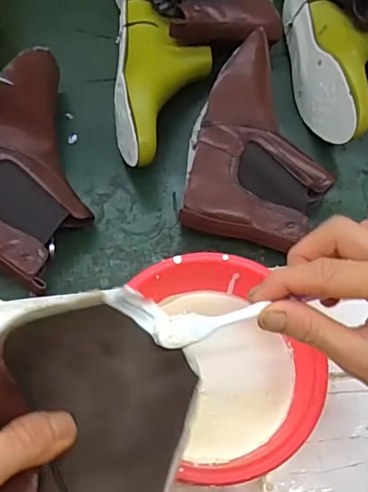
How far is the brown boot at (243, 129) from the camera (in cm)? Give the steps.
Edge pixels: (258, 28), (260, 246)
True size ≈ 25.6 cm
Size in pixels = √((260 - 258)² + (246 - 28)²) = 218 px
Focal length ≈ 480 px
Depth = focal length · true size / size in pixels = 480 · 25.6 / 218 = 56.4 cm
